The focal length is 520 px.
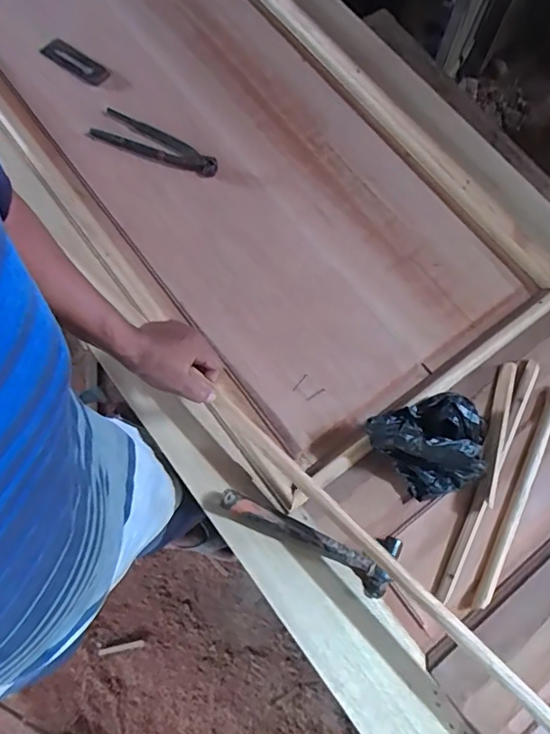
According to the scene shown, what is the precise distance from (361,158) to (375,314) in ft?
1.008

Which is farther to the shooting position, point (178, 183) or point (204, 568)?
point (204, 568)

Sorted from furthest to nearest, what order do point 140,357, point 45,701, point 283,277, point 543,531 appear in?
point 45,701
point 283,277
point 543,531
point 140,357

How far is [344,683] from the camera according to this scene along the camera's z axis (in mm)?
640

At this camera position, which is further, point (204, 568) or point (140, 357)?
point (204, 568)

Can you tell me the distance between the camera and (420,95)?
3.307 feet

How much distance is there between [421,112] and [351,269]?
364mm

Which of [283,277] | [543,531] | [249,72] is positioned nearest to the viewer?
[543,531]

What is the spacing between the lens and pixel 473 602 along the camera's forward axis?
2.258 feet

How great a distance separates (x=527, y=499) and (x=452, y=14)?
1.980 metres

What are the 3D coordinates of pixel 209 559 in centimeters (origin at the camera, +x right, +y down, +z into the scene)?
(-18.2, 54.1, 146.1)

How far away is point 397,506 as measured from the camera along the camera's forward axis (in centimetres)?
72.9

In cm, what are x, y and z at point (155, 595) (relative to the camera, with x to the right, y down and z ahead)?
(-32.9, 63.0, 143.3)

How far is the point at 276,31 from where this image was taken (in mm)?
1079

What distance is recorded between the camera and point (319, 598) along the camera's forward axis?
675mm

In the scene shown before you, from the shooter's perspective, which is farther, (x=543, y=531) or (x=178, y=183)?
(x=178, y=183)

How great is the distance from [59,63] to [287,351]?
70.4 centimetres

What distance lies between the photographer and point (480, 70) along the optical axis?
6.771 feet

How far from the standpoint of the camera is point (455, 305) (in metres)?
0.843

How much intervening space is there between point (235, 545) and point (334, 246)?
0.498 meters

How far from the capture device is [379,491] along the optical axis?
0.731m

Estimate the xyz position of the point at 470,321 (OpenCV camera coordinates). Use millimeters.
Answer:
(314, -73, 835)

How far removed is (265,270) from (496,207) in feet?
1.392
